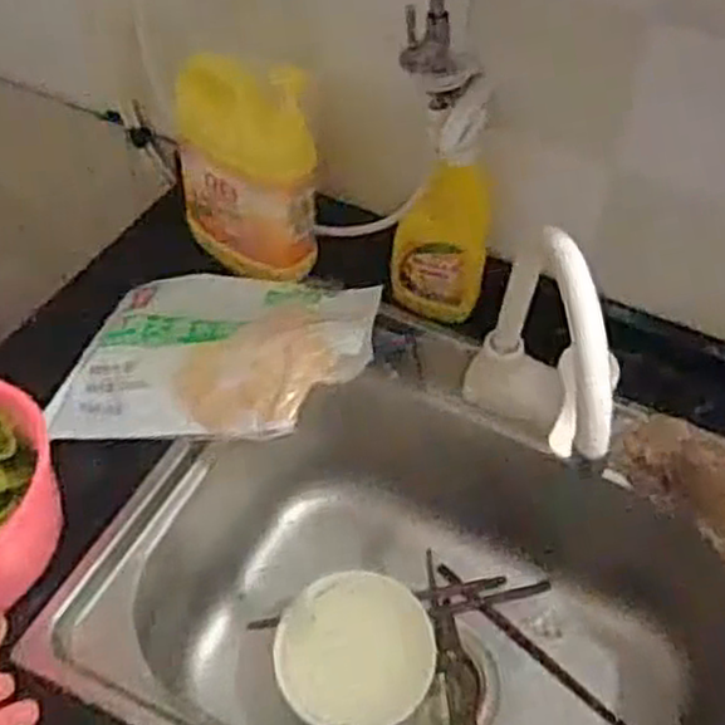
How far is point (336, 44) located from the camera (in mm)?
810

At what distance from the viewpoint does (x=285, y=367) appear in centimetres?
77.2

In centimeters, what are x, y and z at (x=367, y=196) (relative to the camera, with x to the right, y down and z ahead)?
(0.6, -16.7, 90.2)

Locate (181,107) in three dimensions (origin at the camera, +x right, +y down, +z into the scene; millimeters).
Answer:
(-163, -232, 818)

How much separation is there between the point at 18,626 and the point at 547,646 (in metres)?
0.459

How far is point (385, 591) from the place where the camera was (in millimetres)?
872

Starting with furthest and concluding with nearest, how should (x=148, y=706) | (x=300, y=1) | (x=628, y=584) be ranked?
(x=628, y=584) > (x=300, y=1) > (x=148, y=706)

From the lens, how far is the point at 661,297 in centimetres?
84.7

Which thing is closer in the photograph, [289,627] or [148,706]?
[148,706]

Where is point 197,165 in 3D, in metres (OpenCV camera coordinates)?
(-0.151, -0.184, 0.842)

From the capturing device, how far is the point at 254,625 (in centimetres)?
92.3

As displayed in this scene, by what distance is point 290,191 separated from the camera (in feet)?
2.710

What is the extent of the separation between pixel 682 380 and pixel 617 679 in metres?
0.274

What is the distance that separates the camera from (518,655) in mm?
900

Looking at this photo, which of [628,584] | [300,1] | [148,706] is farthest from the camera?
[628,584]

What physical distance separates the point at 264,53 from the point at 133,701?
0.546 meters

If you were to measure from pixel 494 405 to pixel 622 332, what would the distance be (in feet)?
0.504

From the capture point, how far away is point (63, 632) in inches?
28.37

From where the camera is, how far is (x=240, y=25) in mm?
845

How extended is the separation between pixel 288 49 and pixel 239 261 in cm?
20.7

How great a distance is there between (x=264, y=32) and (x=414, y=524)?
0.518 m

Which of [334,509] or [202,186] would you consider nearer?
[202,186]

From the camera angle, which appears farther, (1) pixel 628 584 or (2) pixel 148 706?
(1) pixel 628 584
